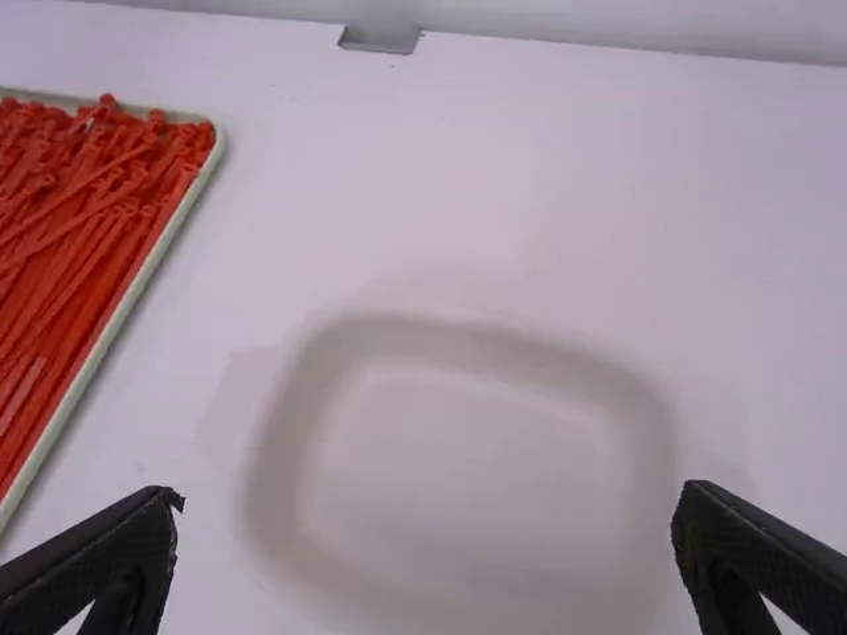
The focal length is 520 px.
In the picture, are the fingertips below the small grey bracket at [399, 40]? yes
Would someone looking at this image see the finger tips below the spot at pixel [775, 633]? no
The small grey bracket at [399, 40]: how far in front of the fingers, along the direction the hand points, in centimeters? 41.9 centimeters
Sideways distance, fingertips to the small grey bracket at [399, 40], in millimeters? 25 millimeters to the left
